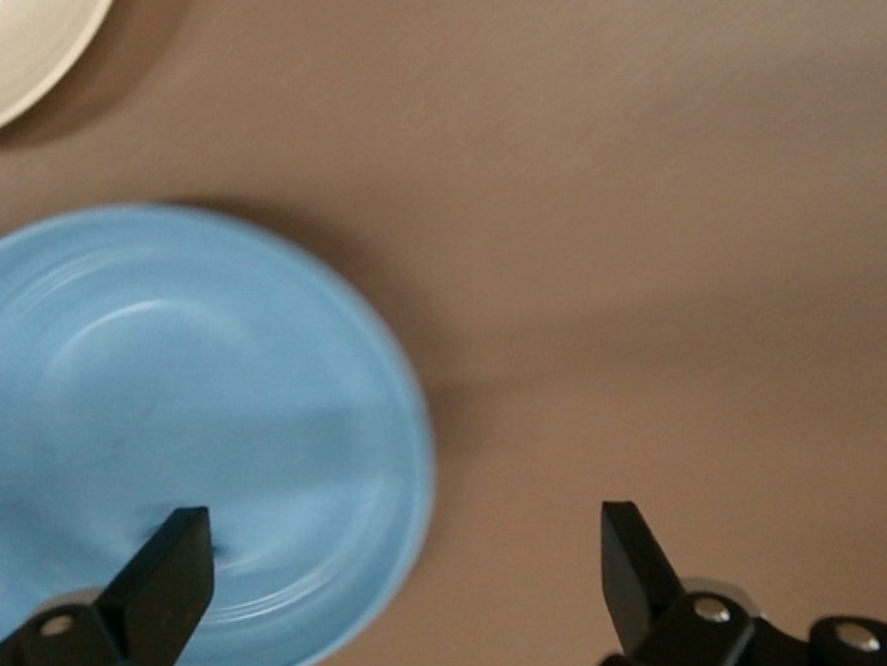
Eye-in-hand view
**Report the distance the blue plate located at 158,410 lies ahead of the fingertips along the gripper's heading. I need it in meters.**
about 0.095 meters

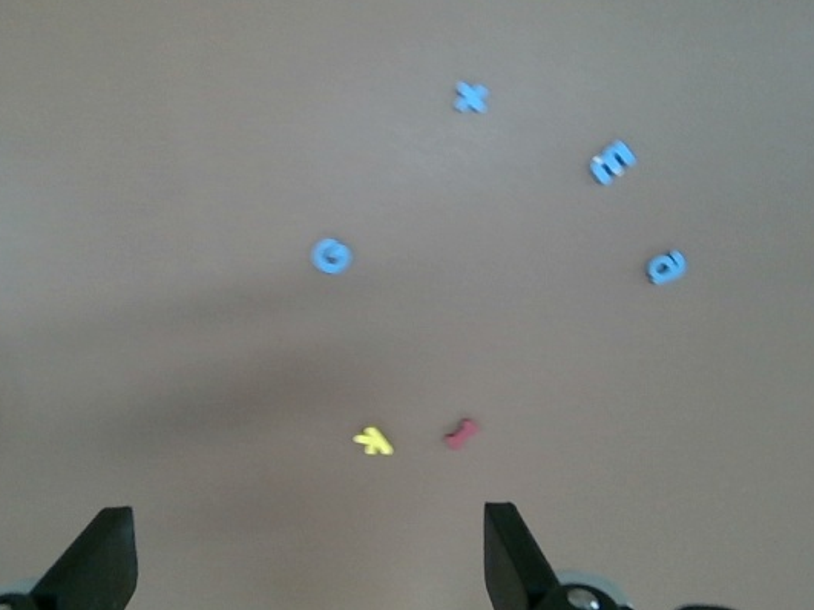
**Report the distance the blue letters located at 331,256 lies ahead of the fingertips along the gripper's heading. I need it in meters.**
about 0.411 meters

